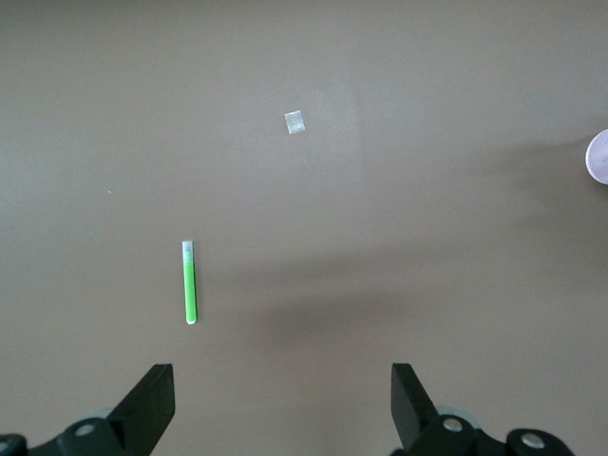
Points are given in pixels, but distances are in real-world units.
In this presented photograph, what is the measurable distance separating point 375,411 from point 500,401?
0.657ft

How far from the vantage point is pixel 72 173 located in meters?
0.566

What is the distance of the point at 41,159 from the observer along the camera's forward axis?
56.5 centimetres

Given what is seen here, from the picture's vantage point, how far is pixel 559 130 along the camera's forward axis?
53.0 centimetres

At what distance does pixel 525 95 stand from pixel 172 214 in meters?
0.551

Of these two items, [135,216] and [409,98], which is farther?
[135,216]

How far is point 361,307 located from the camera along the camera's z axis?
577 millimetres

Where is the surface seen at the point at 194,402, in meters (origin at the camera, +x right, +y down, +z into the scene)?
(-0.188, 0.284, 0.610)

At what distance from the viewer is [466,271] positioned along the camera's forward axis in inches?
22.13

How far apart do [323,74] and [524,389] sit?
58.3cm

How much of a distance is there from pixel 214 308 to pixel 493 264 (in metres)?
0.440

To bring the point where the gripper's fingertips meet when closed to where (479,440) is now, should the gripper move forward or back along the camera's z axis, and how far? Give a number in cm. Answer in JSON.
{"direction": "back", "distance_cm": 6.5}

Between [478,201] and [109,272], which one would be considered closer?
[478,201]

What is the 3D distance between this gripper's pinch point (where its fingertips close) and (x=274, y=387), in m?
0.479

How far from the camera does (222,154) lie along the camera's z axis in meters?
0.553

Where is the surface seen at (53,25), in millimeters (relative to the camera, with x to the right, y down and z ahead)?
(-372, -304, 538)

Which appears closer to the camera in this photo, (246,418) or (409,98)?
(409,98)

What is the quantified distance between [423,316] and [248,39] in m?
0.492

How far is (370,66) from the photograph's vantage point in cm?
52.8

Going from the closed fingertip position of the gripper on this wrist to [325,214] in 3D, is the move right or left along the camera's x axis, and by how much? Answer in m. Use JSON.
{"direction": "right", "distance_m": 0.038}

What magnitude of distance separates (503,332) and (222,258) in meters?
0.455

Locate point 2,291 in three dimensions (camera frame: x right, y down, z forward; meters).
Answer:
(-0.498, 0.097, 0.597)

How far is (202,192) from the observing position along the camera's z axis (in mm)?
562

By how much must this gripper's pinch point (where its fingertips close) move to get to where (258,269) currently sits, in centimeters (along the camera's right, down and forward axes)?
(-6.5, -0.4, 41.1)

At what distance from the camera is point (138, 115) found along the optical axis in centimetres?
55.0
